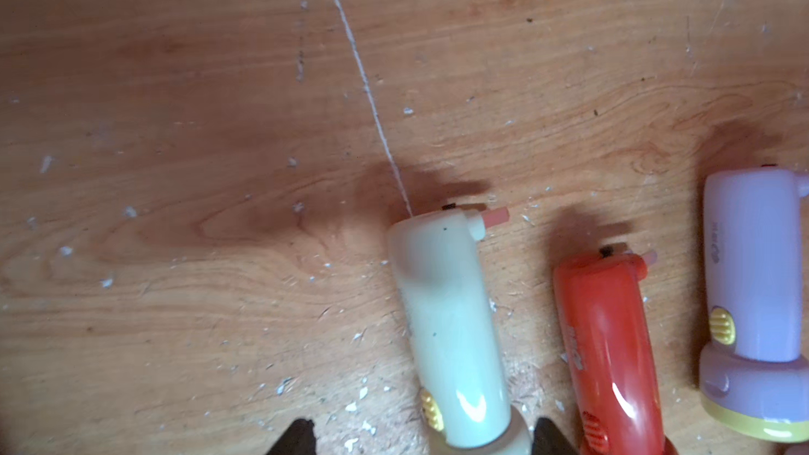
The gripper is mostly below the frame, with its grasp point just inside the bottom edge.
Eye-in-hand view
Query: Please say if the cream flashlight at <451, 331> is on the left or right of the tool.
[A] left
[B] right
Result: B
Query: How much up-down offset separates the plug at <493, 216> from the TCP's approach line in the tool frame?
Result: 1.7 centimetres up
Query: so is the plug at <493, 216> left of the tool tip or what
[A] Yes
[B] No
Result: B
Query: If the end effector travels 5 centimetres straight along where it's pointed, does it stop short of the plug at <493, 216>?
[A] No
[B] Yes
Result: B
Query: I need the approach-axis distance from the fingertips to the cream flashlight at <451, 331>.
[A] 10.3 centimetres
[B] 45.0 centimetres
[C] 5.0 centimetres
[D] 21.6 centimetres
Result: C
